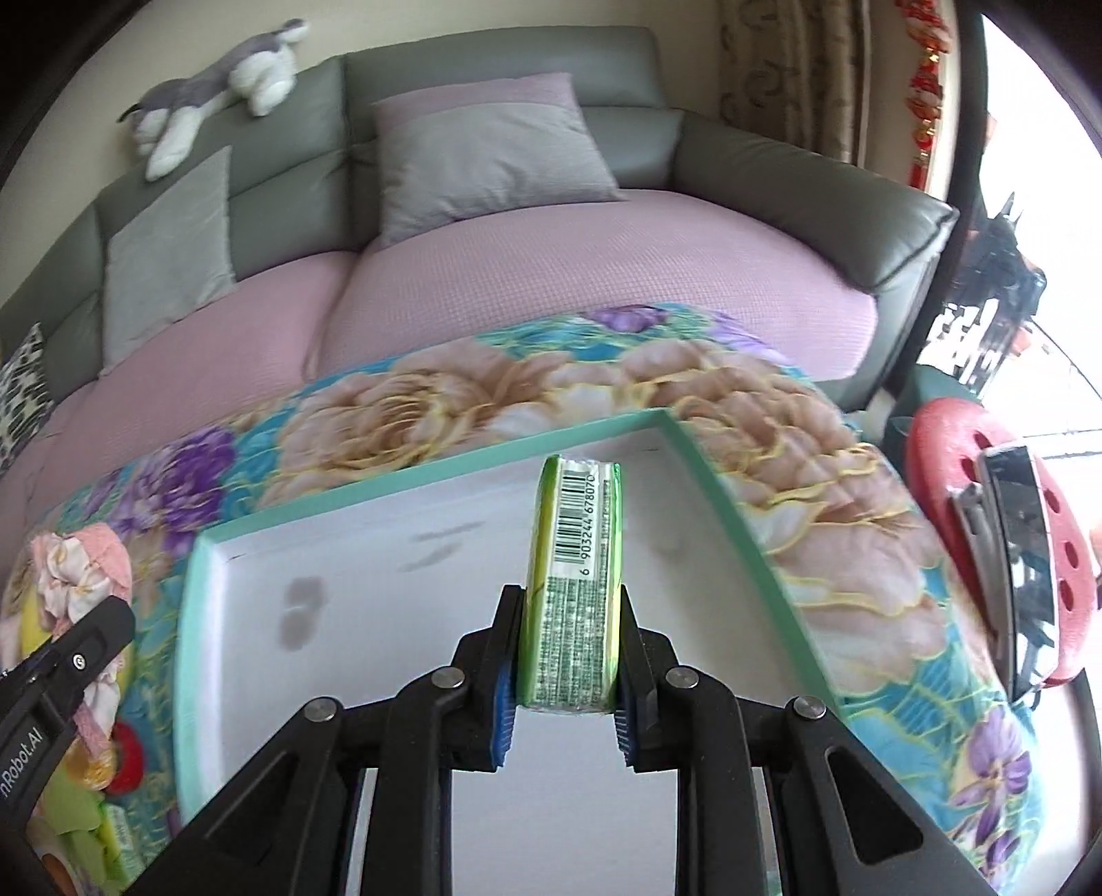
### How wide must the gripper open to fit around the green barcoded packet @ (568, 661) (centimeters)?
That'd be about 2.1 cm.

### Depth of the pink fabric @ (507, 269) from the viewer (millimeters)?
The camera is 429 mm from the pink fabric @ (507, 269).

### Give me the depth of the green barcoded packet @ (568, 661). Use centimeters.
I'd estimate 8.4 cm.

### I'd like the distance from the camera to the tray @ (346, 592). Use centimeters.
19.5 cm, roughly.

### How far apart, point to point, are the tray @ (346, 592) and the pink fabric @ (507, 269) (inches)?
The distance is about 15.1 in.

